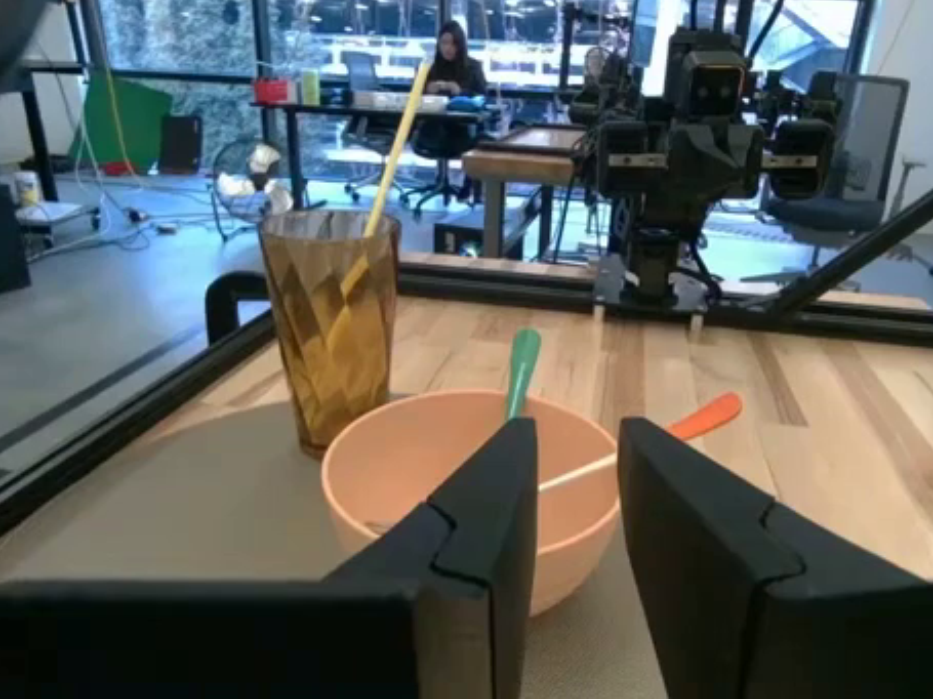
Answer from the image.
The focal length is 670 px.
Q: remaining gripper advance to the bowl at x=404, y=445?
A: about 0.237 m
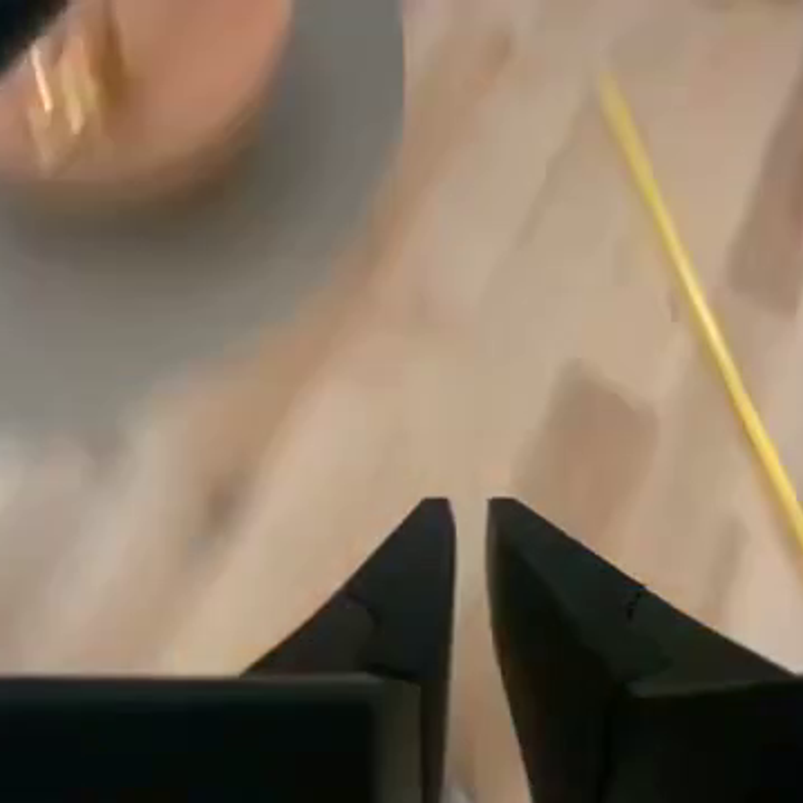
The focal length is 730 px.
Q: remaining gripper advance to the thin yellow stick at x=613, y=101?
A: about 0.289 m
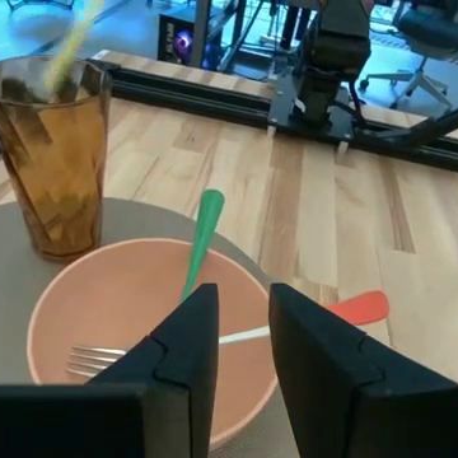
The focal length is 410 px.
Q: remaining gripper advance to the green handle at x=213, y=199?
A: about 0.191 m
